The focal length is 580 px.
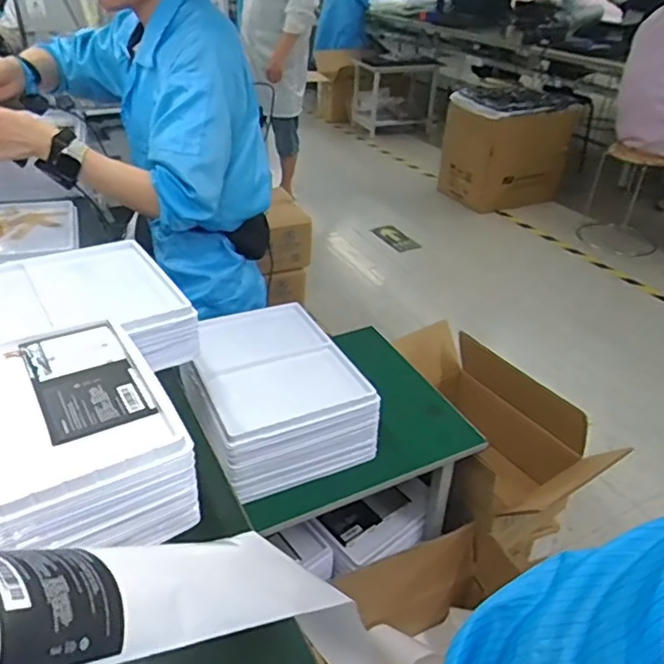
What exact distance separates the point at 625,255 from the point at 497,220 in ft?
1.946

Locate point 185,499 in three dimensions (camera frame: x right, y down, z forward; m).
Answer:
(-0.135, 0.154, 0.534)

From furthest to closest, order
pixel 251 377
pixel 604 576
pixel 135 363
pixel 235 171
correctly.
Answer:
pixel 235 171 > pixel 251 377 > pixel 135 363 > pixel 604 576

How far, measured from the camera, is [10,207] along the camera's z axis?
3.691 ft

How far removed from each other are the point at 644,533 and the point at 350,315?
1.697m

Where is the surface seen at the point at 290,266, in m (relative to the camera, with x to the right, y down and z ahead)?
(-0.125, -0.195, 1.726)

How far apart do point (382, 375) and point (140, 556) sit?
0.732 metres

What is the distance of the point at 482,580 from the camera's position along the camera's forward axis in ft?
3.689

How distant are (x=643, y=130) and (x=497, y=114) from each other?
1.980 feet

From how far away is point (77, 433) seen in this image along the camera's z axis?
504 mm

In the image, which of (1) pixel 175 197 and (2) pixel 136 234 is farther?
(2) pixel 136 234

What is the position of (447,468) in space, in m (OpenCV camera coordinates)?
(0.198, 0.233, 0.989)

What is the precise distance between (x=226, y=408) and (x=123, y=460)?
384 mm

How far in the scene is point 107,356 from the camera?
600 mm

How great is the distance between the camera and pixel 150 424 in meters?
0.521

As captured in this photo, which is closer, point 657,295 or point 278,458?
point 278,458

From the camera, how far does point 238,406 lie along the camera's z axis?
0.861 meters

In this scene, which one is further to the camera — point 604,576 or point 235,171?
point 235,171

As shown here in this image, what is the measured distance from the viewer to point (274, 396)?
0.893 m

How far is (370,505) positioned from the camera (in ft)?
3.650

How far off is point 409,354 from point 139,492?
98.1 cm

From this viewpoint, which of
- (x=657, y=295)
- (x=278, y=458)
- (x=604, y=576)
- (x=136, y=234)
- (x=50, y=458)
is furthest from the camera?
(x=657, y=295)

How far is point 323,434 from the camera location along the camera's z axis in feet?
2.851
